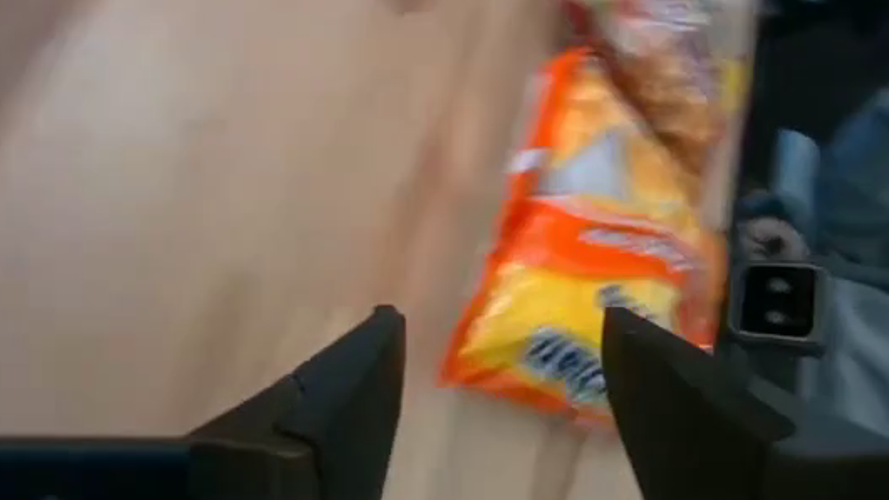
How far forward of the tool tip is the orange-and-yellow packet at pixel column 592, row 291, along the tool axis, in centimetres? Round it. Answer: Approximately 5 cm.
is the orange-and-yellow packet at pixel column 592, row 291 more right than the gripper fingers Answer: yes
